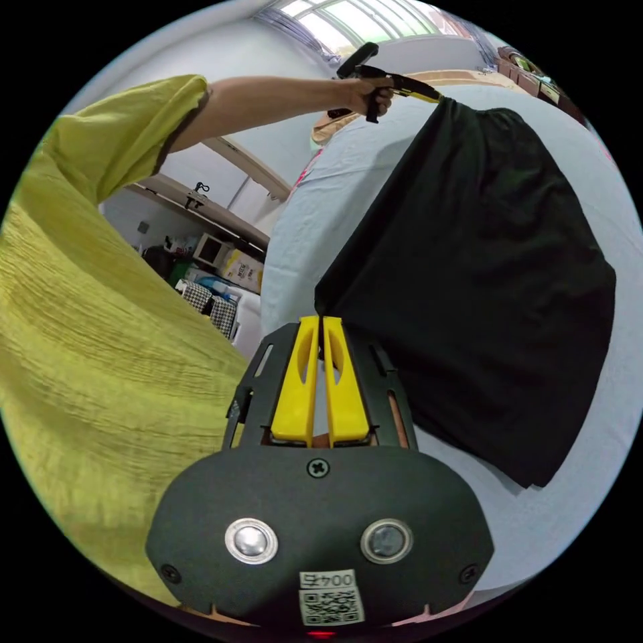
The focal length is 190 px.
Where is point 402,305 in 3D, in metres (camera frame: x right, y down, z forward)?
(0.117, -0.031, 0.262)

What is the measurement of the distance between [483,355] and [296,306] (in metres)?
0.357

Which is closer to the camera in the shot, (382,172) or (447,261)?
(447,261)

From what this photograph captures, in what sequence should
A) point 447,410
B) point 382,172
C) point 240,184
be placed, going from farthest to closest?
1. point 240,184
2. point 382,172
3. point 447,410

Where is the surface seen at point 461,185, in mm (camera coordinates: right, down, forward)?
(240, -243, 214)

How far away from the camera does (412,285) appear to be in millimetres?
258

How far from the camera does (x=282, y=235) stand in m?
0.526

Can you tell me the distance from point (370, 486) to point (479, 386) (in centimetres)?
22.9

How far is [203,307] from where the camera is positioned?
131.5 cm

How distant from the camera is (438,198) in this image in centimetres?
24.3

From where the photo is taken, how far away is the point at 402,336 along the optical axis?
0.838 ft

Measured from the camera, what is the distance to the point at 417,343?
240mm

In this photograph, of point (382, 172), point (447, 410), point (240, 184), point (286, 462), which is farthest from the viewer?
point (240, 184)

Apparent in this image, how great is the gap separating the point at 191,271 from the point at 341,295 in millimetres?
1762

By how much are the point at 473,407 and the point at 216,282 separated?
1768mm

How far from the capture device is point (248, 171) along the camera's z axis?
6.661 ft

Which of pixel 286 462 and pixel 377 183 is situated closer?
pixel 286 462

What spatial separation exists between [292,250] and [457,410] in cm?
49.2

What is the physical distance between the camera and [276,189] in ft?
7.618

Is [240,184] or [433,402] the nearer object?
[433,402]

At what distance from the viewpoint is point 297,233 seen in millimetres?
484

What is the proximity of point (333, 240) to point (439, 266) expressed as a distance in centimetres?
23.9

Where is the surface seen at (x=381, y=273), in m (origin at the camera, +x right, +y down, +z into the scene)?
(0.095, -0.087, 0.293)
